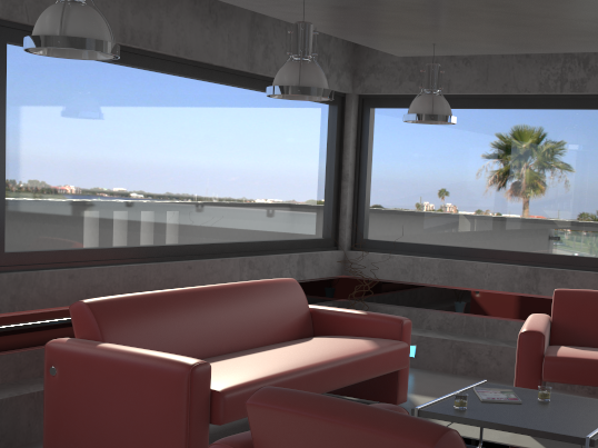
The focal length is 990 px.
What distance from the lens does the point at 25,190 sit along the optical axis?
6279mm

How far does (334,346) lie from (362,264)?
2.92 metres

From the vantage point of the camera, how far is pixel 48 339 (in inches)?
248

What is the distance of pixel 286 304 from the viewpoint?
7101 mm

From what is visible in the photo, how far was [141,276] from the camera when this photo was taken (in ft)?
23.1

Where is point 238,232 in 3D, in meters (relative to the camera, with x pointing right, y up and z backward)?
(-0.50, -0.08, -8.26)

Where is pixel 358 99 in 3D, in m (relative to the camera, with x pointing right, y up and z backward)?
(0.57, 1.19, -9.57)

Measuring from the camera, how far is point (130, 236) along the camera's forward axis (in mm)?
7132

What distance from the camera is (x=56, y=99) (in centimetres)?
647

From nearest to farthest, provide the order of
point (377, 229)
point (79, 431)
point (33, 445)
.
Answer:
1. point (79, 431)
2. point (33, 445)
3. point (377, 229)

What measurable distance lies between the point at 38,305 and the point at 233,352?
126 cm

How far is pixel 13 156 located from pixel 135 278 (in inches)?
49.8

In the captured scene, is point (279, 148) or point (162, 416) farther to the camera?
point (279, 148)

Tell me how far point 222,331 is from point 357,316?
1.21 m

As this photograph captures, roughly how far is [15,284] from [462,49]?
12.0 ft

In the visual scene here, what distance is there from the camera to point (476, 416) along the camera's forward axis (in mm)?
5095

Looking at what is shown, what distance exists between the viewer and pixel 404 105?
30.6ft

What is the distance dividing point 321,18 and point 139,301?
7.03 feet

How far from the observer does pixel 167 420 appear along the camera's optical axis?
196 inches

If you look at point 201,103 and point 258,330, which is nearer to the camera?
point 258,330

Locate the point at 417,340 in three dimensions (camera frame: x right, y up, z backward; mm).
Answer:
(1055, -1039, -8703)

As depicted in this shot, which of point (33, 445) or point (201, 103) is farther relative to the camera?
point (201, 103)

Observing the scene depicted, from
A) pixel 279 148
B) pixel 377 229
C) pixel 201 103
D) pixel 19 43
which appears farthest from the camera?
pixel 377 229
